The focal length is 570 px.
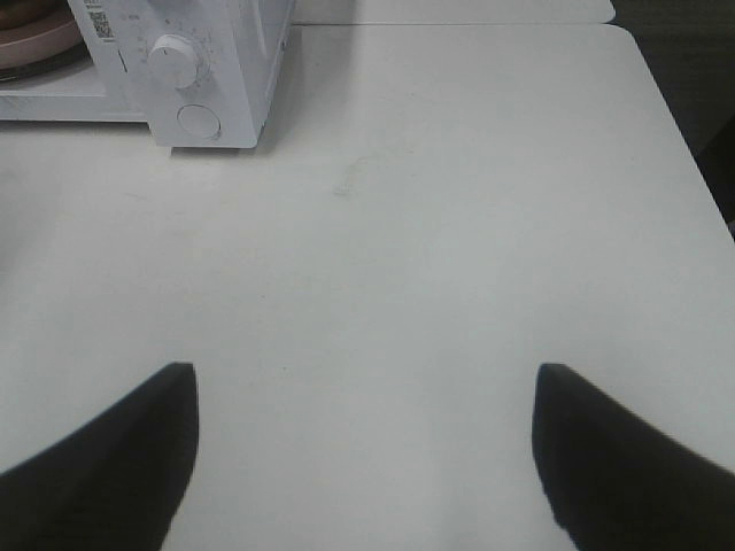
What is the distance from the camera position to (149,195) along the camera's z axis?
510mm

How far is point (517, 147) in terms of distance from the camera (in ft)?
1.779

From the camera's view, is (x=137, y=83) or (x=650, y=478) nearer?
(x=650, y=478)

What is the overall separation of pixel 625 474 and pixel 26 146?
1.998 ft

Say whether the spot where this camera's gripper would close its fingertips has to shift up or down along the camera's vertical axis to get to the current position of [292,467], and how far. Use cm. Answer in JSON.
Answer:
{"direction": "down", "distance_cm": 9.9}

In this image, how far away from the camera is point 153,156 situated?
544 mm

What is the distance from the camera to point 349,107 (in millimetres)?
587

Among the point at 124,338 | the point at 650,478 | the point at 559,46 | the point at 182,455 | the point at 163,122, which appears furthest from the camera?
the point at 559,46

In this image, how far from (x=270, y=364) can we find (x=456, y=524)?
0.514 feet

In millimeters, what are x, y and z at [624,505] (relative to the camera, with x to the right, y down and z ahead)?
(38, 38, 86)

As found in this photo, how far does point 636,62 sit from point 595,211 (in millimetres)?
247

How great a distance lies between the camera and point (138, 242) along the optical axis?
47.3 cm

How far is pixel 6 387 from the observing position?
15.45 inches

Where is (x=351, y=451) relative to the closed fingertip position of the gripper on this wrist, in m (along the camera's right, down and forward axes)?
(-0.010, 0.092, 0.236)

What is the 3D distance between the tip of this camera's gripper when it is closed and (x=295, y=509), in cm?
24.8

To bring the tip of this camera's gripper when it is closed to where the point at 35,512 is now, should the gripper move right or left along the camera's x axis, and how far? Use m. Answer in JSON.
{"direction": "left", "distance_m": 0.038}

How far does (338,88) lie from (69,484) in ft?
1.879

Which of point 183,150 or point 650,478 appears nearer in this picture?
point 650,478

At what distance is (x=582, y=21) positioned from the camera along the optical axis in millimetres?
689

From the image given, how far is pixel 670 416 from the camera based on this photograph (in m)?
0.368

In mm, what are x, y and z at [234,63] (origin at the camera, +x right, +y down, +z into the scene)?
(-105, -150, 457)

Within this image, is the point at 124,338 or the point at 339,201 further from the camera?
the point at 339,201

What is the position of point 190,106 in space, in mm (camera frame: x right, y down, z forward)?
(-151, -125, 491)

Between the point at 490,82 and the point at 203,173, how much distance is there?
313 mm

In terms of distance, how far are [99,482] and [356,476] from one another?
291 mm

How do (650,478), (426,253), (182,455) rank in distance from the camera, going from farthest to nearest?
1. (426,253)
2. (182,455)
3. (650,478)

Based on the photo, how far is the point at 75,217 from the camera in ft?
1.621
